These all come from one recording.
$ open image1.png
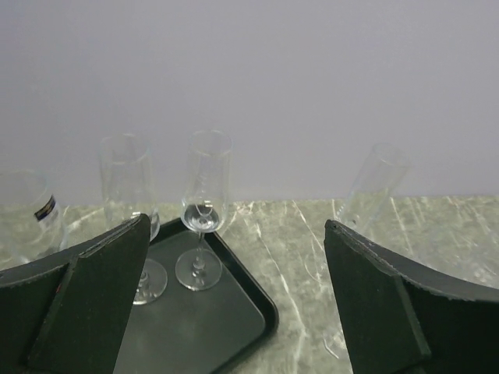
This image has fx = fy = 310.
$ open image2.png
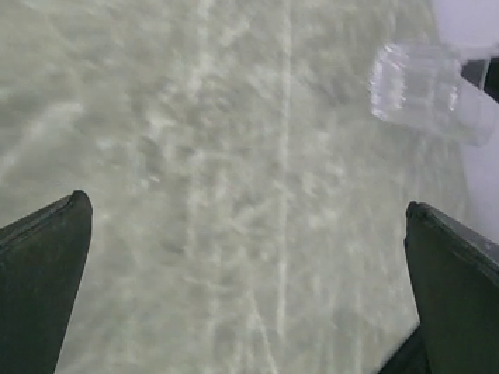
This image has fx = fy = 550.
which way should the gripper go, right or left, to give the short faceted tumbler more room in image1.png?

Right

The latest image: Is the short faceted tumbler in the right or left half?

Right

